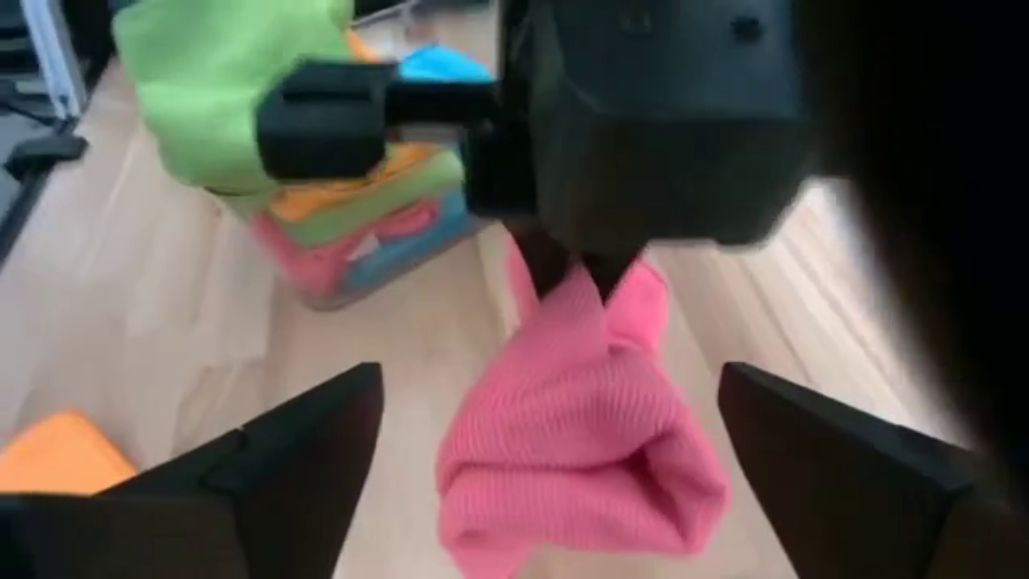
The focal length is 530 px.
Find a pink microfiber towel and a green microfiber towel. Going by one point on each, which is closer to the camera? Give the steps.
Pink microfiber towel: at (576, 465), depth ~ 14.8 cm
Green microfiber towel: at (209, 50), depth ~ 27.0 cm
Depths: 14.8 < 27.0
Answer: pink microfiber towel
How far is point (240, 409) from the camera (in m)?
0.289
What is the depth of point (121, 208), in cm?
39.6
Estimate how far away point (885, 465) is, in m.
0.066
